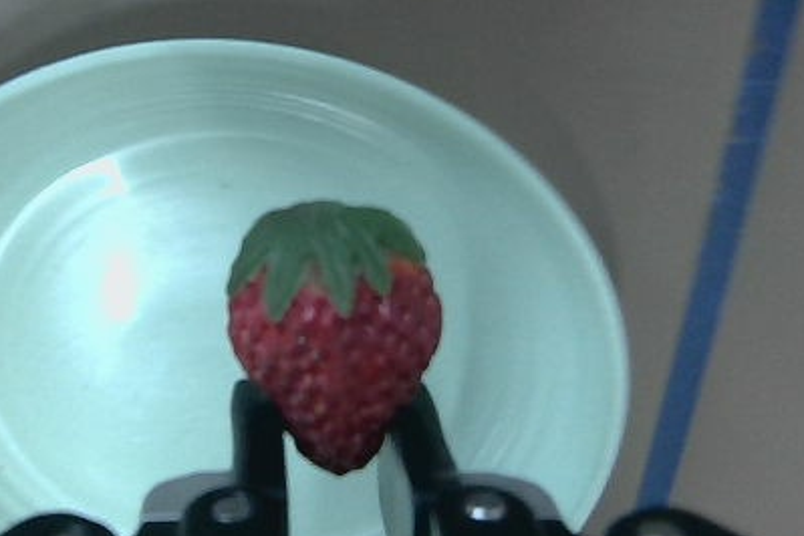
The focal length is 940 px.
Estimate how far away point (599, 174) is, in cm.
23.5
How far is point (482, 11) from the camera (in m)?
0.22
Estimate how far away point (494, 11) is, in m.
0.22
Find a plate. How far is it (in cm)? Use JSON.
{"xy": [29, 353], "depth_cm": 25.0}
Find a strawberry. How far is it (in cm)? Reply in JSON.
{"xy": [333, 299], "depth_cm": 13.3}
